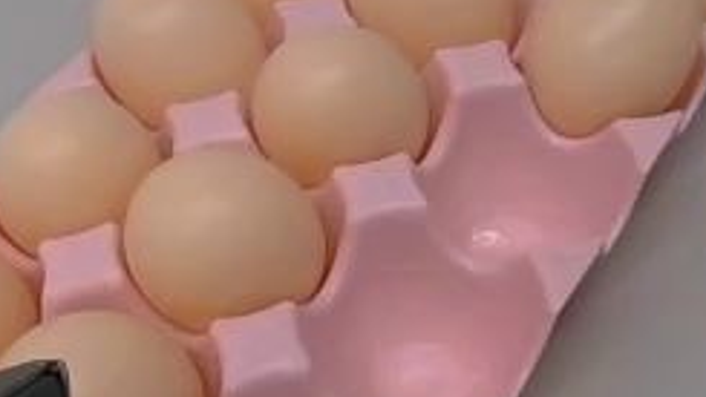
the egg at (223,237) breadth - 3.8 centimeters.
the egg at (223,237) depth value - 22.0 centimeters.
